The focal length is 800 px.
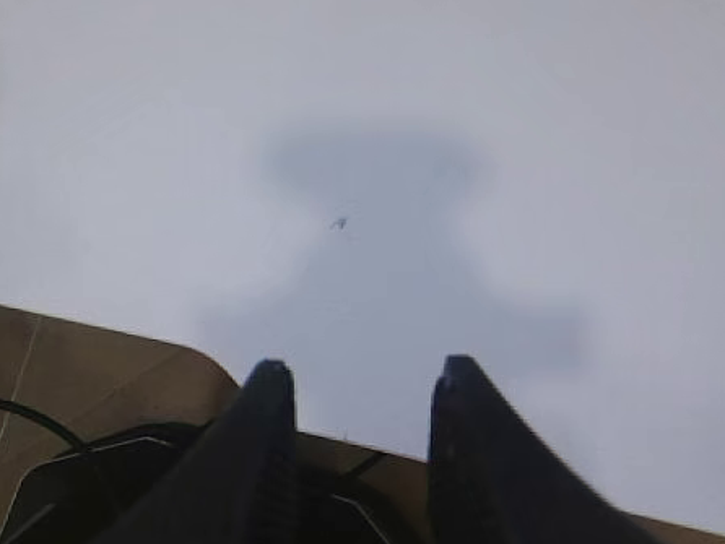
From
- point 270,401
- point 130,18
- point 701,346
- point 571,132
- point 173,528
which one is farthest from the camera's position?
point 130,18

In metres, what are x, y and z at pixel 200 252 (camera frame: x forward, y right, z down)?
(0.383, -0.078, -0.009)

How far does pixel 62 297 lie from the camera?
389mm

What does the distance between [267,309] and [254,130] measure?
90 millimetres

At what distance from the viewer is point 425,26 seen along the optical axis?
389mm

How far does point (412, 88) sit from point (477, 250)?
0.087m

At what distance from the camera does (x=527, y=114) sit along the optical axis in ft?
1.224

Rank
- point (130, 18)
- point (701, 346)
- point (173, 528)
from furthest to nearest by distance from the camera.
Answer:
point (130, 18)
point (701, 346)
point (173, 528)

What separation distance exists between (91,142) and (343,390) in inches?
7.13

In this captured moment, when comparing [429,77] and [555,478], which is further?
[429,77]

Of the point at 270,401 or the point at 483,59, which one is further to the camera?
the point at 483,59

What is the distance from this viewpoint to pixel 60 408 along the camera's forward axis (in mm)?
970

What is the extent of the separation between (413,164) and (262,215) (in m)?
0.076

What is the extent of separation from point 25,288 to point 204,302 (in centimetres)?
9.1

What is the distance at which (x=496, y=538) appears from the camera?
0.079 meters

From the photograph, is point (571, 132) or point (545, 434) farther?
point (571, 132)

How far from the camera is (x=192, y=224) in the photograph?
0.386m

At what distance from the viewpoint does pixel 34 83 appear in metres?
0.415

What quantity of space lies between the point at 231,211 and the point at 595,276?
17.2 cm

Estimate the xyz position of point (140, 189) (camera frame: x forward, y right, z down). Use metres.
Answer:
(0.394, -0.110, -0.041)

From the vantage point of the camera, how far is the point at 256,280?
376 mm

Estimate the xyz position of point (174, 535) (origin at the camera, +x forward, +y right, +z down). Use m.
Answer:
(0.076, -0.017, 0.024)

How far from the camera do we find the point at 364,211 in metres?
0.375
